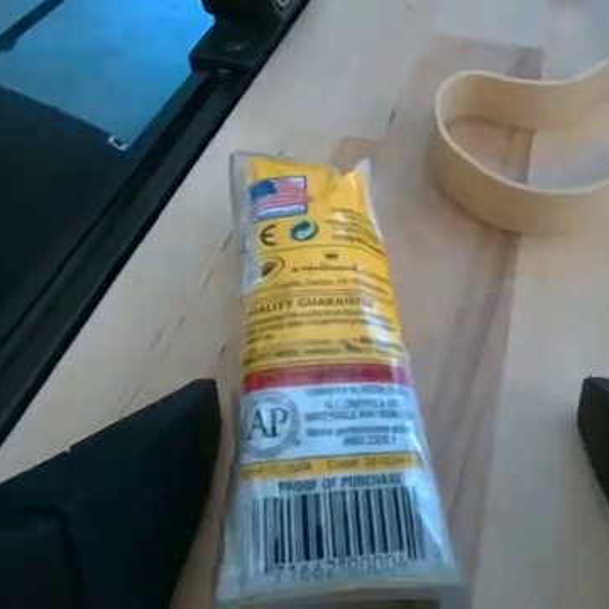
The z-distance from the camera to the yellow packet at pixel x=322, y=366 is nine centimetres.
To reach the yellow packet at pixel x=322, y=366, the hand has to go left.
